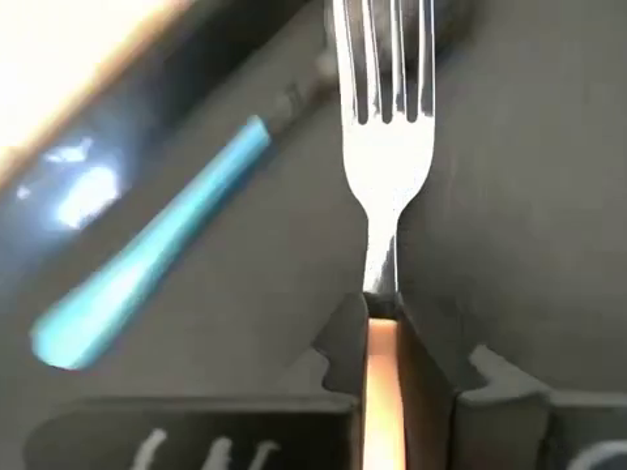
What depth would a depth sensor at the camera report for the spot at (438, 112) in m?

0.127 metres.

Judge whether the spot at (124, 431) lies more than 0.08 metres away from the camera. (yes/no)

No.

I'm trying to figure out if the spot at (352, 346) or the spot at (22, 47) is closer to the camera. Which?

The spot at (352, 346).

